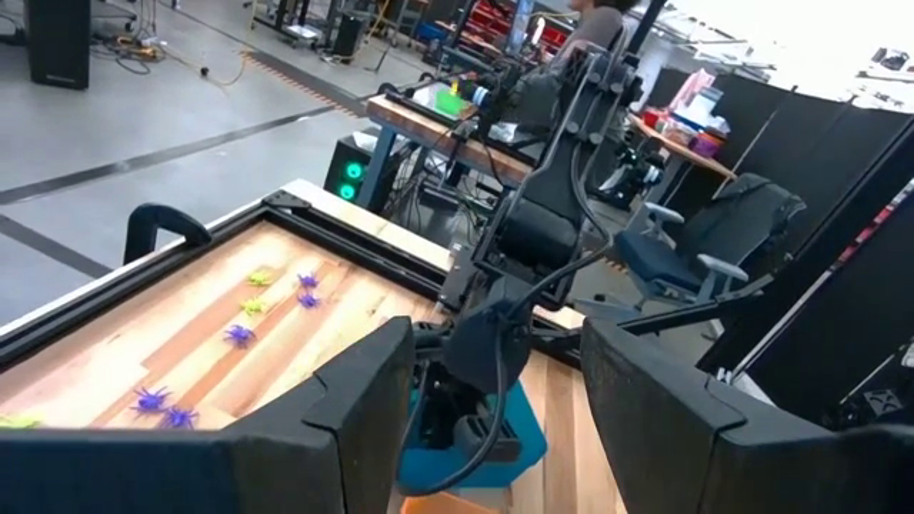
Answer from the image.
Vertically, in the tool's frame, how far is it from the tool tip's line to the purple spider near (150,401)? Tell me briefly.
8.1 inches down relative to the gripper axis.
how far is the purple spider near (150,401) in front of gripper along the direction its pointing
Tell me briefly.
Close to 9.8 inches.
The gripper must shift which way to line up with the purple spider near (150,401), left or right? Tell me briefly.
Left, I think.
